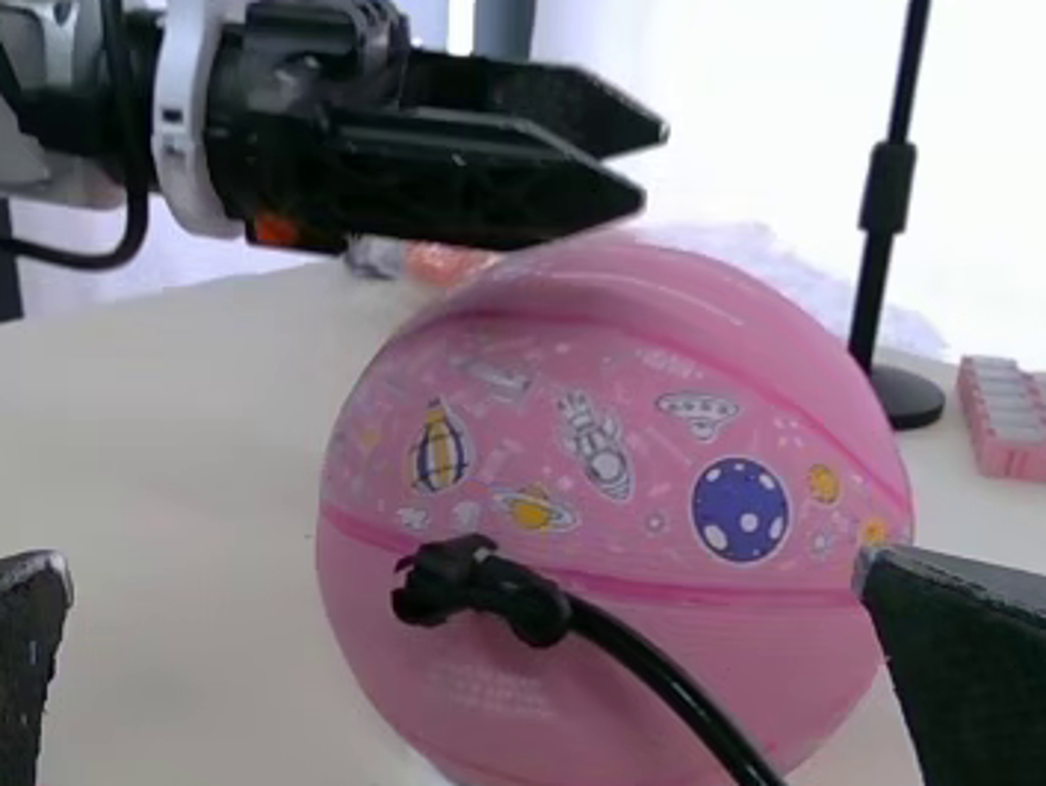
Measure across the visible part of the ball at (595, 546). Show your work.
Actual size ≈ 15.9 cm
Edge pixels: (367, 691), (862, 379)
Apparent size = √((862 - 367)² + (691 - 379)²) = 585 px
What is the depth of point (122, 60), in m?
0.28
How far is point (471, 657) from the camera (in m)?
0.30
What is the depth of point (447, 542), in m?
0.27
